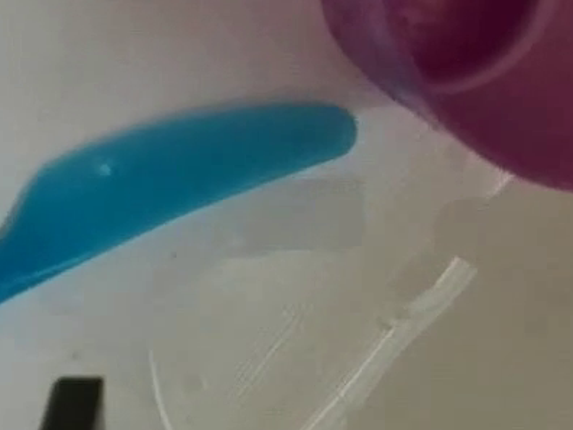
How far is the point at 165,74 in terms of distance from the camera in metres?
0.237

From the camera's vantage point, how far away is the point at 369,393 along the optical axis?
0.854 feet

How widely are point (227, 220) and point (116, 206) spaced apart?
0.026 meters

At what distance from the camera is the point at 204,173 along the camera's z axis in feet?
0.784

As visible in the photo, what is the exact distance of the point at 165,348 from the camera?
24.7cm

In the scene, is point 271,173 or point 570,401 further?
point 570,401

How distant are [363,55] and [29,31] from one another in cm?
7.2

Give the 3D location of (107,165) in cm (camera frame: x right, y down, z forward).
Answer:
(-4.0, -1.1, 23.5)

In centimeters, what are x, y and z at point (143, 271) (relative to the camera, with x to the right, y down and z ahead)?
(-3.3, 1.3, 24.2)

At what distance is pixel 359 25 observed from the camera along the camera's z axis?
0.222 m

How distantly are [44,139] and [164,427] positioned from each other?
0.074 m

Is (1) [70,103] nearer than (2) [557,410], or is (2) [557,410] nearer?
(1) [70,103]

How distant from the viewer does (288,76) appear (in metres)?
0.243

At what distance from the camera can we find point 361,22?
0.221 m

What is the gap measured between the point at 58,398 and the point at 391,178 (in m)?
0.128

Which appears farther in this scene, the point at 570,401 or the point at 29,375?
the point at 570,401

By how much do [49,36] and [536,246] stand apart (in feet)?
0.411

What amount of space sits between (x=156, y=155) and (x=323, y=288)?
51mm

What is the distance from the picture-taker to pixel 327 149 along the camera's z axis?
0.246 meters

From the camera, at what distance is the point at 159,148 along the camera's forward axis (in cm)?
23.7

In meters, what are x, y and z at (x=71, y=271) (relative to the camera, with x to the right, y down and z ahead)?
(-0.049, 0.013, 0.238)
